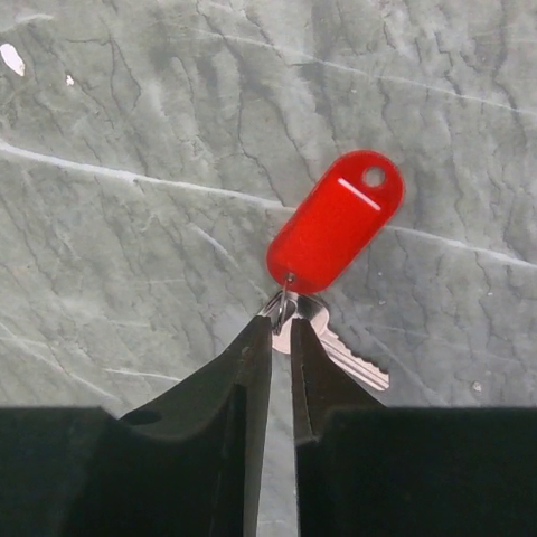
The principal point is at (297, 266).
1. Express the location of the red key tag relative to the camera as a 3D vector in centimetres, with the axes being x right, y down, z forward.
(1.5, -1.8, 13.3)
